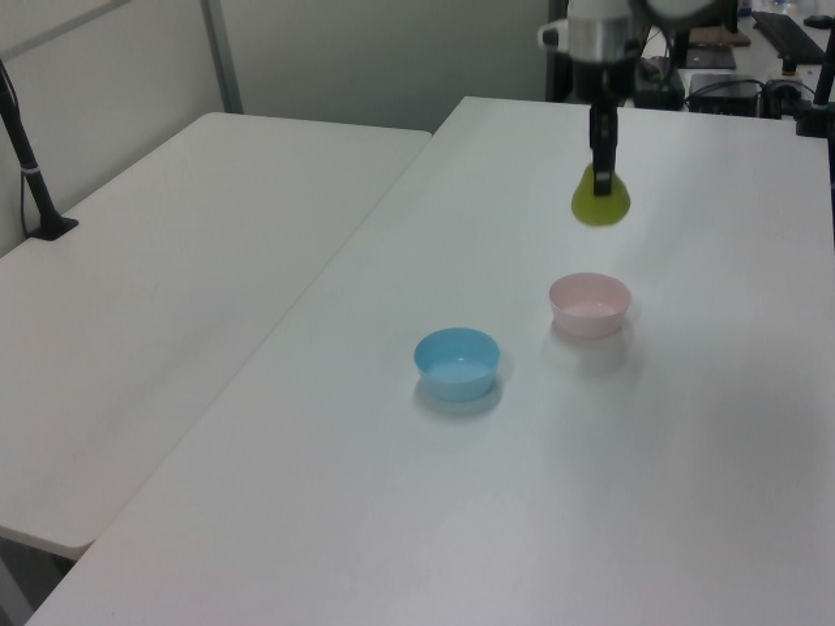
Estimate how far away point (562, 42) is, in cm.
96.0
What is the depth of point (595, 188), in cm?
103.5
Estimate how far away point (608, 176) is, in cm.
102.3
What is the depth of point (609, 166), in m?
0.986
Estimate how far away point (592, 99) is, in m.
0.964
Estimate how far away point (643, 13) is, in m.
0.819
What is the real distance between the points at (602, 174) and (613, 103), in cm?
9.1
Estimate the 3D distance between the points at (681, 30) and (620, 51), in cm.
10.9
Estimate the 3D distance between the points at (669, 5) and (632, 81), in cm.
17.4
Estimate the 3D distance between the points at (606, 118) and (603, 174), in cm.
7.4
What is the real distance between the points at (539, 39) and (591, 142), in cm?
14.5
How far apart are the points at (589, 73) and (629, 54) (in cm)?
5.0
